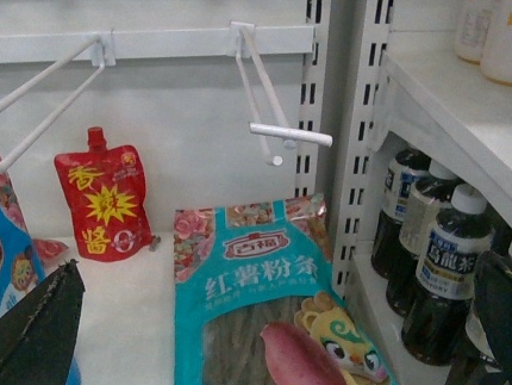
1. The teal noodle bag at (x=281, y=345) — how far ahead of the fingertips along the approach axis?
8 in
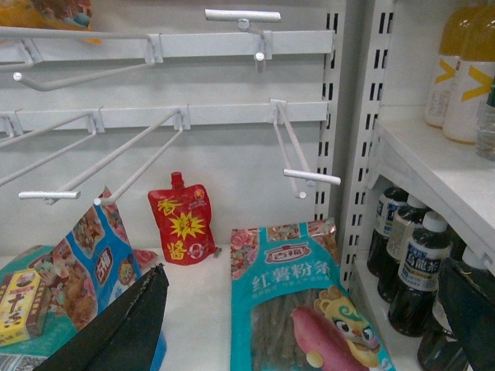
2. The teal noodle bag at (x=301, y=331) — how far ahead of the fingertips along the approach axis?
8 in
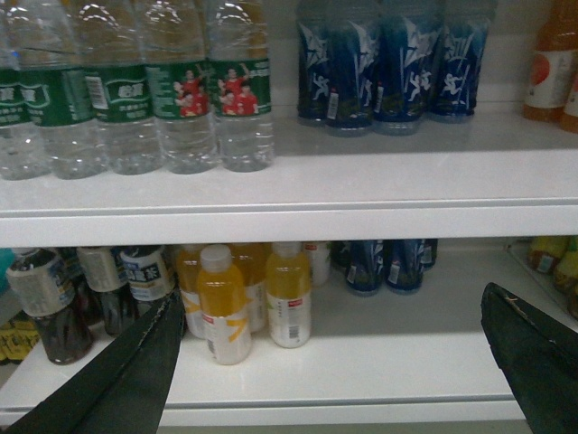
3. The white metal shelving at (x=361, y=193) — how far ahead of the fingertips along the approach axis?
10 in
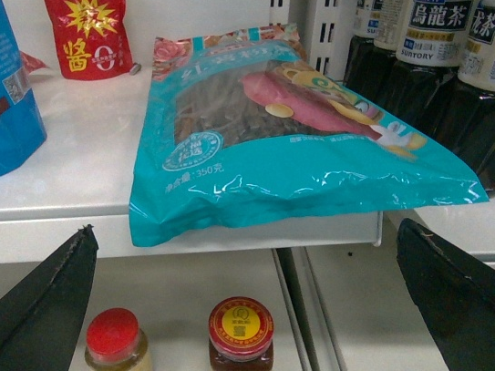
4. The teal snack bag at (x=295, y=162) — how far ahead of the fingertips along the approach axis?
4 in
